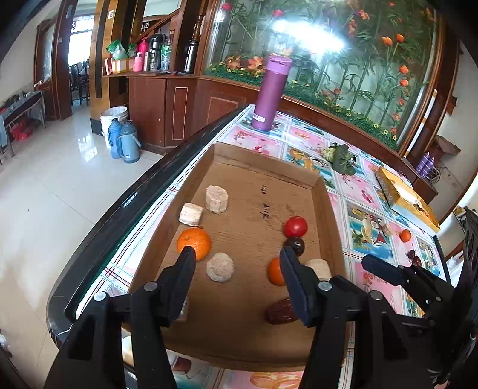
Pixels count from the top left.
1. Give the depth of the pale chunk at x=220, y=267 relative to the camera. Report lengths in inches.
Approximately 6.6in.
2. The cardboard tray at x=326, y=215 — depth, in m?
Approximately 0.257m.
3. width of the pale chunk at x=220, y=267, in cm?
Approximately 2.7cm.
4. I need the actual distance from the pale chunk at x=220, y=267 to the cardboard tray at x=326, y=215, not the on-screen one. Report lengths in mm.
Approximately 180mm.
